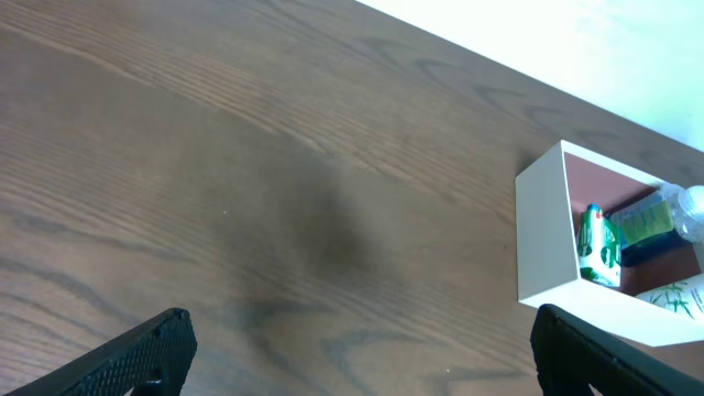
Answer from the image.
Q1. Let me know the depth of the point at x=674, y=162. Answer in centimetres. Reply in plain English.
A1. The distance from the camera to the point at x=674, y=162 is 66 centimetres.

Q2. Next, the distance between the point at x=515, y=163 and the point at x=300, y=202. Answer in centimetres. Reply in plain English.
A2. A string stretched from the point at x=515, y=163 to the point at x=300, y=202 would measure 33 centimetres.

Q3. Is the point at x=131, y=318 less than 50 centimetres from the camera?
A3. Yes

